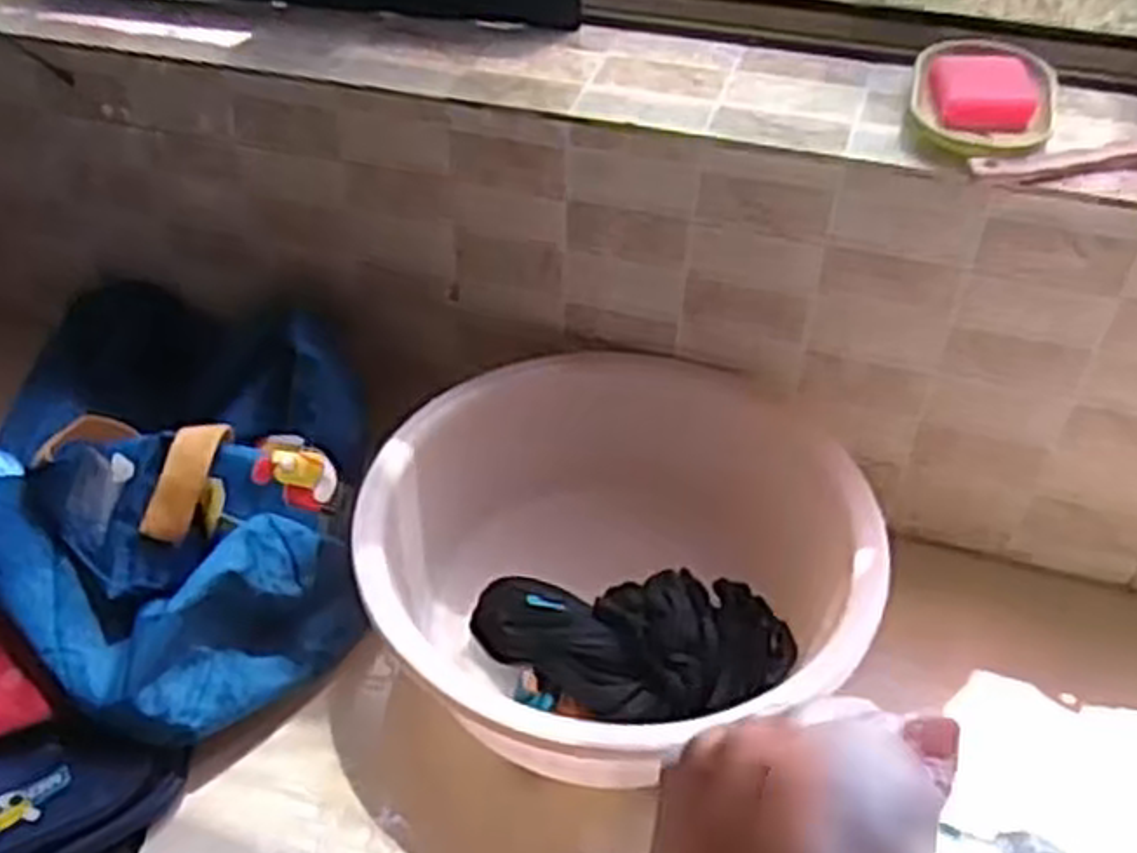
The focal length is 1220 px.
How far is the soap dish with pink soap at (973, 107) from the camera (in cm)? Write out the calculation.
Opposite edges: (908, 101), (1055, 101)
Real size ≈ 10.5 cm
Size in pixels = 1055 - 908 = 147 px
Distance = focal length × real size / size in pixels = 1220 × 10.5 / 147 = 87.1 cm
